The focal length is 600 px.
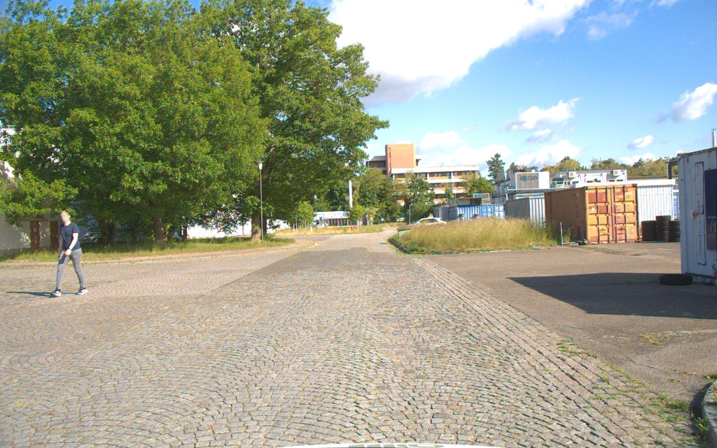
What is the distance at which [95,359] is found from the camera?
7.16m

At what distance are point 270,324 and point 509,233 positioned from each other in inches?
792

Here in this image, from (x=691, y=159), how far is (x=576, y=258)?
789cm

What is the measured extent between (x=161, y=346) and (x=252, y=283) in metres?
8.14

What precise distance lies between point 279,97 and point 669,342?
35547 millimetres

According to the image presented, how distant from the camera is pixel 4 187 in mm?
31638

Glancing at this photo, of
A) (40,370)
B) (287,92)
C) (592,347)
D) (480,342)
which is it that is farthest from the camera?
(287,92)

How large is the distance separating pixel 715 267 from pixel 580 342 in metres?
5.95

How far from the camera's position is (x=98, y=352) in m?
7.55

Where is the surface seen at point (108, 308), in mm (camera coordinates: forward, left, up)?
(11707, 4975, -1628)

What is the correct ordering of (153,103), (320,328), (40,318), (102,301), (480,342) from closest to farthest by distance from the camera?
(480,342) → (320,328) → (40,318) → (102,301) → (153,103)

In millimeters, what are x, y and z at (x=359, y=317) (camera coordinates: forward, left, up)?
(9718, 73, -1493)

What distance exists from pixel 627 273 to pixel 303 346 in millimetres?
10226

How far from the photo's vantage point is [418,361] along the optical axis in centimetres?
669

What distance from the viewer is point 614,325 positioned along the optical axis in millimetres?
8232

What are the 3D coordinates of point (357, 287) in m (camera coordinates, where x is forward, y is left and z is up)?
(14.20, 0.17, -1.51)

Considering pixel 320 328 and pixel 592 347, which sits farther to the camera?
pixel 320 328

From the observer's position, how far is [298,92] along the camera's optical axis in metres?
41.7

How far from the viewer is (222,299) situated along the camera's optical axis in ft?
41.0

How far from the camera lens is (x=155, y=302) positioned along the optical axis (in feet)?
40.4

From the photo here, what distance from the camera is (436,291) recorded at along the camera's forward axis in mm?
13127

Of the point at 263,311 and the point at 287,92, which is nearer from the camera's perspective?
the point at 263,311
